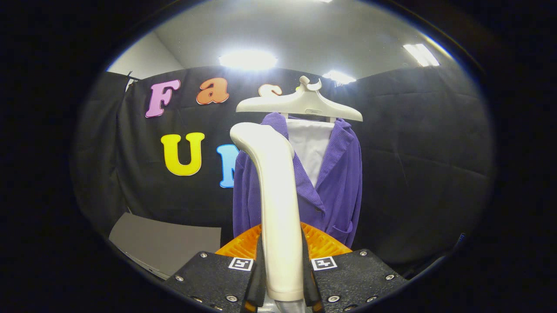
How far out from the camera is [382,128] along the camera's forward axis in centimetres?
63.7

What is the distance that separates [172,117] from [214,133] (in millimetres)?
350

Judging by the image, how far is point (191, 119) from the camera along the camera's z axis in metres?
0.71

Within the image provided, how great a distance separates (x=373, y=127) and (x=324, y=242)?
0.86 metres

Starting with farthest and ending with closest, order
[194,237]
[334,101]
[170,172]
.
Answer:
[334,101] → [170,172] → [194,237]

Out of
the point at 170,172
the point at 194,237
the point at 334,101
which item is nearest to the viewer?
the point at 194,237

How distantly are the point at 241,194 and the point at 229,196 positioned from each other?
1.869 ft

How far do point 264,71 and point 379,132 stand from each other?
917 mm

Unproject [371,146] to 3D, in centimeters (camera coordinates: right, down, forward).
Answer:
(53.9, -7.8, 72.6)

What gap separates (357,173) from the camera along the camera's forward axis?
36.0cm

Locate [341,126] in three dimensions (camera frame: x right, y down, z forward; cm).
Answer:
(15.5, -9.5, 33.7)

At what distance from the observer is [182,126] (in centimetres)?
69.2

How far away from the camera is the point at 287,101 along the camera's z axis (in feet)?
1.10

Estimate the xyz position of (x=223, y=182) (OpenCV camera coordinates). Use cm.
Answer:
(-36.5, 17.6, 80.1)

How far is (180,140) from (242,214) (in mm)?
708

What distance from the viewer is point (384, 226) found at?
1.815 feet

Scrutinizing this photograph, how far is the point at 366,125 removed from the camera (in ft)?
2.49

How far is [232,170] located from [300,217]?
1.949 feet

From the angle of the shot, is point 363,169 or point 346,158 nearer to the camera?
point 346,158

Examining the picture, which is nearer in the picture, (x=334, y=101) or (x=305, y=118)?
(x=305, y=118)

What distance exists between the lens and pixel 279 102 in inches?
13.08

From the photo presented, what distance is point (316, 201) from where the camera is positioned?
0.33m

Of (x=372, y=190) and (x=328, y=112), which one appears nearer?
(x=328, y=112)
